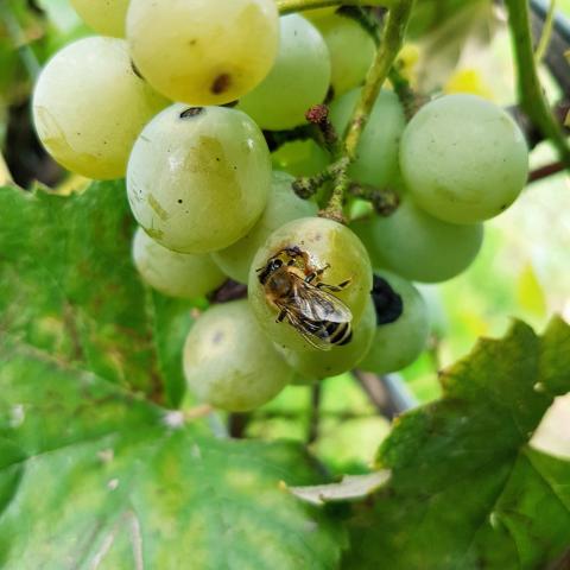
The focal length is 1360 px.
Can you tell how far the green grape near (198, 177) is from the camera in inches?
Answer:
6.3
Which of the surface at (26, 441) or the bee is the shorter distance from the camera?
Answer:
bee
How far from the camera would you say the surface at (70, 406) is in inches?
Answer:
8.2
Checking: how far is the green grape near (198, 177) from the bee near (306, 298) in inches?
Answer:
0.8
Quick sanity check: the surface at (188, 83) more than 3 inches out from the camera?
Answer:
yes
